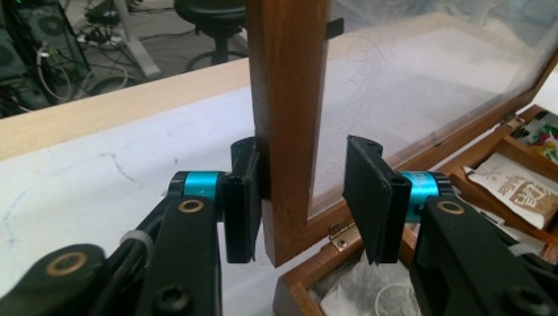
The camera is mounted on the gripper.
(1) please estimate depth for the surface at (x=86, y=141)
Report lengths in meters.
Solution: 0.239 m
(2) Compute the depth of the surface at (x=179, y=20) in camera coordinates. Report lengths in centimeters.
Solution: 181.6 cm
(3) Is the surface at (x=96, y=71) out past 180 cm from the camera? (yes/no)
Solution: no
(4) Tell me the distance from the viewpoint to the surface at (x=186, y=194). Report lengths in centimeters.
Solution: 8.2 cm
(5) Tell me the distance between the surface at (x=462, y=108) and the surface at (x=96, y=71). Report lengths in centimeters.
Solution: 158.1 cm
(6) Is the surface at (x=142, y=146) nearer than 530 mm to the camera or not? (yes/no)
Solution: yes
